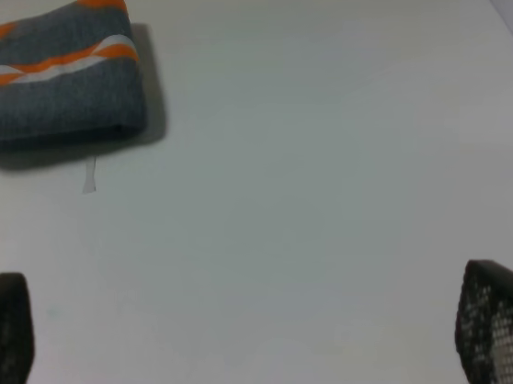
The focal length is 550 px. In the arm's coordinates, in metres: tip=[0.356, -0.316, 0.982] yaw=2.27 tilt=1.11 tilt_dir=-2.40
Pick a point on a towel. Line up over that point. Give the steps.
Towel: at (45, 81)
Where the gripper would land: below the picture
Error right in the picture ≈ -0.179 m
Error up in the picture ≈ 0.334 m
Picture right, in the arm's axes = (cos(yaw), sin(yaw)) = (cos(2.27), sin(2.27)) = (-0.644, 0.765)
Picture up, in the arm's axes = (-sin(yaw), cos(yaw)) = (-0.765, -0.644)
Move = error right × picture right + error up × picture up = -0.179 × (-0.644, 0.765) + 0.334 × (-0.765, -0.644) = (-0.140, -0.352) m
Goal = tip + move = (0.356, -0.316) + (-0.140, -0.352) = (0.216, -0.668) m
Length of the move = √((-0.140)² + (-0.352)²) = 0.379 m
Already lined up (within 0.02 m)? 0.379 ≥ 0.02, so no
